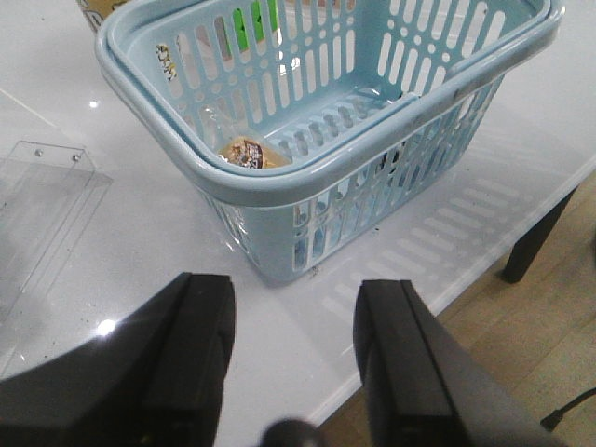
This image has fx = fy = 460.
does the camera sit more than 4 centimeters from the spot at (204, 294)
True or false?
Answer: True
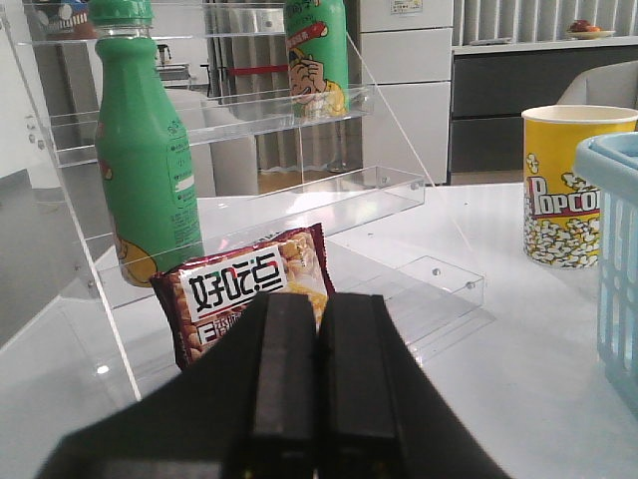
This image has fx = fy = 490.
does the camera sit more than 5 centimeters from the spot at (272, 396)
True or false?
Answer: True
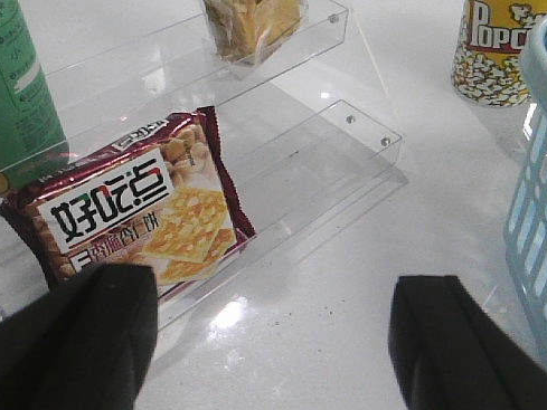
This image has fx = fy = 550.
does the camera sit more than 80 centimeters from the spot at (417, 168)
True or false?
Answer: False
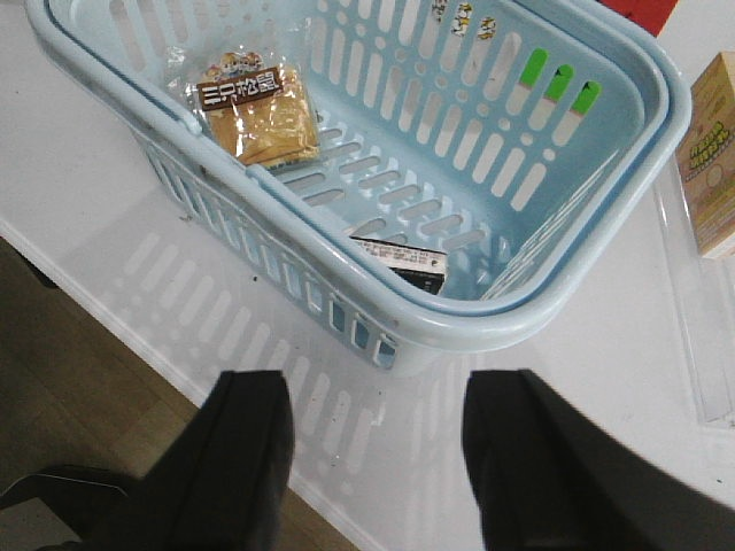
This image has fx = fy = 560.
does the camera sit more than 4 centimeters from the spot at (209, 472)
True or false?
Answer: True
